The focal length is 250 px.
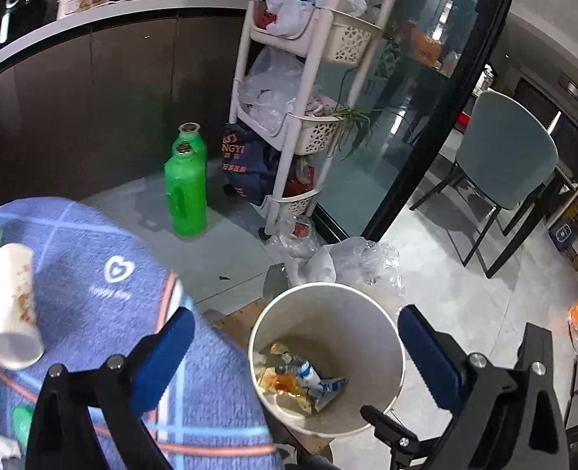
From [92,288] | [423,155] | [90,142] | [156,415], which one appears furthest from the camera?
[90,142]

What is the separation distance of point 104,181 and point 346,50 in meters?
1.033

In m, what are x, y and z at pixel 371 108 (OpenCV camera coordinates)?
(0.246, -0.382, 0.662)

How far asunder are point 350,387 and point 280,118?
674 millimetres

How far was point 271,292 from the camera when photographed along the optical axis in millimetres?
829

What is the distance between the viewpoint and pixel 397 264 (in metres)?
0.766

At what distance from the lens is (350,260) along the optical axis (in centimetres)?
80.0

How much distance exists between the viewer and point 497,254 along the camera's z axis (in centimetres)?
130.4

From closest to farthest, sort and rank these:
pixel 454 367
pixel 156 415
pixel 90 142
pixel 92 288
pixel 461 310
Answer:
pixel 454 367
pixel 156 415
pixel 92 288
pixel 90 142
pixel 461 310

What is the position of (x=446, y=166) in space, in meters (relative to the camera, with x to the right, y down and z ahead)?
(1.467, -0.645, 1.956)

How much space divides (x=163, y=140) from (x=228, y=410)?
3.488 feet

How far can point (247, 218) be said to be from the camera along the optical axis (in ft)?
3.318

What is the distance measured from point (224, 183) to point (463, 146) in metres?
1.225

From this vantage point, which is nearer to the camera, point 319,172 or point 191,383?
point 191,383

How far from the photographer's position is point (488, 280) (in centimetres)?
111.7

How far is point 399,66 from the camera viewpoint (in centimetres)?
52.9

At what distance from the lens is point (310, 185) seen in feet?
3.012

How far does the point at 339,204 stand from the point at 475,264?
0.974m

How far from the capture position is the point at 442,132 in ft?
1.755

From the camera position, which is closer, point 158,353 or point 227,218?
point 158,353

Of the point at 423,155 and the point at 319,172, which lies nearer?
the point at 423,155

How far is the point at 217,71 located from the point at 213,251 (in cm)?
71.1

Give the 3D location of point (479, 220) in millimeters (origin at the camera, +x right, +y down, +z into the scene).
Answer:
(1436, -109, 1503)
